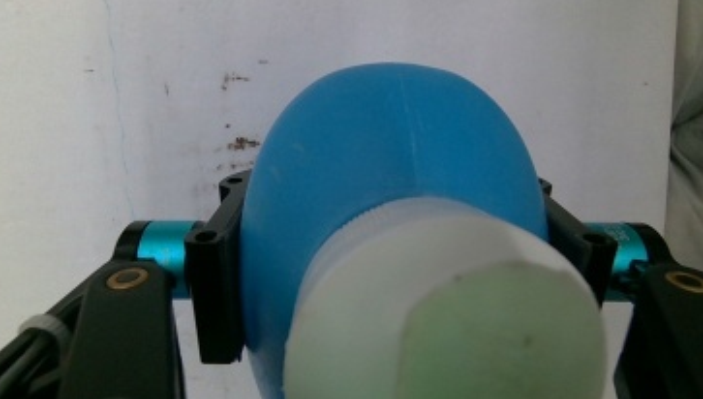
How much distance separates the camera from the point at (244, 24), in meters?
About 0.211 m

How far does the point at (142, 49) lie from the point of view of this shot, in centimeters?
About 20.9 cm

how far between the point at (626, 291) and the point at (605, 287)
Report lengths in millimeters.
About 6 mm

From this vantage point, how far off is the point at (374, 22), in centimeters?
About 21.7 cm

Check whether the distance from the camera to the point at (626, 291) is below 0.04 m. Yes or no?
No

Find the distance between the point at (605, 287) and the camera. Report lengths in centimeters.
About 8.4 cm

